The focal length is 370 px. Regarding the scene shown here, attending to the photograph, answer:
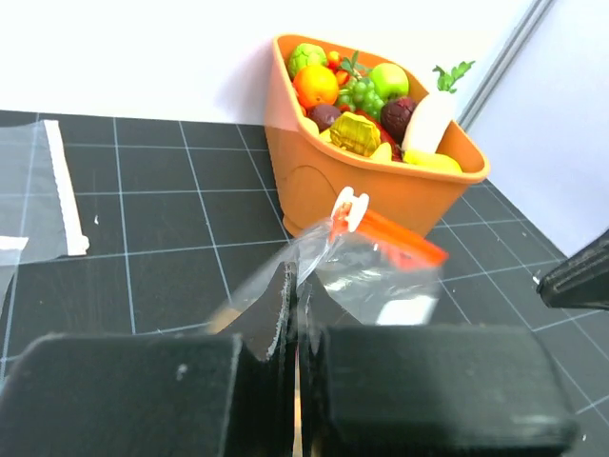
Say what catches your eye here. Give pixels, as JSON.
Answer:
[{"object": "zipper", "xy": [404, 238]}]

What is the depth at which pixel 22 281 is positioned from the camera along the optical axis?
0.371m

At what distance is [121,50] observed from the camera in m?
0.566

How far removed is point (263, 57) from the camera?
25.81 inches

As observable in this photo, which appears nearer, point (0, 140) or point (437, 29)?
point (0, 140)

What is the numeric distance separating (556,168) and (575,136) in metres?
0.068

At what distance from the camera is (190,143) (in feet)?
2.029

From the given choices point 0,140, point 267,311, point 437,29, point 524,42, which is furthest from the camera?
point 524,42

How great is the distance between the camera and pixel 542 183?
79.9cm

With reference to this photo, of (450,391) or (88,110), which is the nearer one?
(450,391)

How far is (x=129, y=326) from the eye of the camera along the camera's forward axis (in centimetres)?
37.2

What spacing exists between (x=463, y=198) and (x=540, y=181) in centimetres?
19.5

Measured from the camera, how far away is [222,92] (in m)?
0.673

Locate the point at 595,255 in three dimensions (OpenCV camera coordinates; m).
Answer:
(0.150, 0.013, 0.192)

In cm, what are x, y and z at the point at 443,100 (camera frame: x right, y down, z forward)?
(20.7, -19.5, 55.6)

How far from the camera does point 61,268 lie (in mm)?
393

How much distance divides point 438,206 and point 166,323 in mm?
361

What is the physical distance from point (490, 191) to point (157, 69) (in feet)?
2.321
